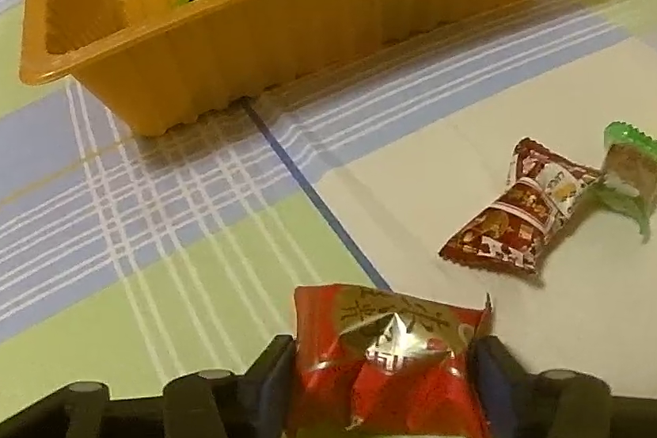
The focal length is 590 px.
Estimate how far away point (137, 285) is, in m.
0.192
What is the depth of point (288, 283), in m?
0.190
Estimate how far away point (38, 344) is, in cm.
17.6
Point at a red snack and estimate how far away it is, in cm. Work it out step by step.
Position in the image: (516, 227)
Edges: (483, 267), (560, 155)
Size in pixels = sqrt((560 - 483)^2 + (267 - 155)^2) = 136 px
Physical size ≈ 4.4 cm
Distance from the camera = focal length * physical size / size in pixels = 590 * 4.4 / 136 = 19.1 cm
